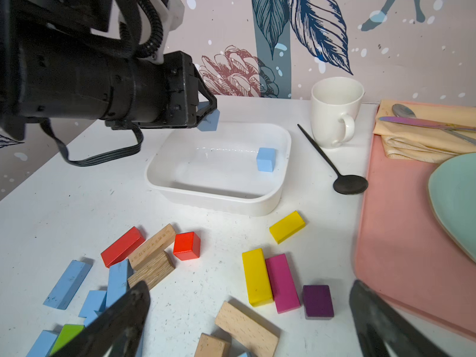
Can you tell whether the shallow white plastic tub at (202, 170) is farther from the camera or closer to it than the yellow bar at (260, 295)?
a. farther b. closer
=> a. farther
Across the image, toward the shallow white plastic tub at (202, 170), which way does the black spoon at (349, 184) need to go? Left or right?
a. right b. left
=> b. left
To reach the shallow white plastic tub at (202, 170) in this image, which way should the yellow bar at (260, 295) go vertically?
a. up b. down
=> a. up
